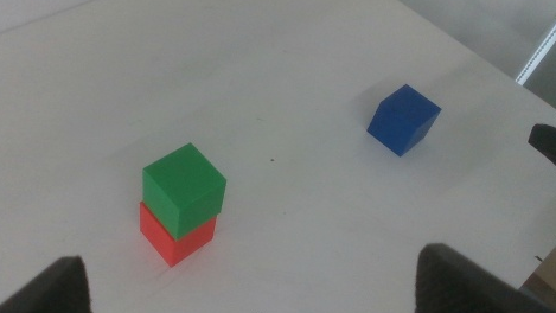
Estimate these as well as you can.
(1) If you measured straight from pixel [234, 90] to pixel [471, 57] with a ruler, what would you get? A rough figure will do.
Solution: 336 mm.
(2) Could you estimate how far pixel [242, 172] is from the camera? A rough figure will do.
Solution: 576 mm.
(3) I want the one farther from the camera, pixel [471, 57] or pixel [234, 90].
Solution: Pixel [471, 57].
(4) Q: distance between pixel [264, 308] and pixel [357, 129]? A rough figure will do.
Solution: 250 mm.
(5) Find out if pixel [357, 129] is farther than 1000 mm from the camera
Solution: No.
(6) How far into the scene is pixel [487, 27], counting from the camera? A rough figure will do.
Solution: 925 mm.
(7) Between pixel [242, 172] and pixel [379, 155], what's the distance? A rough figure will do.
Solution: 159 mm.
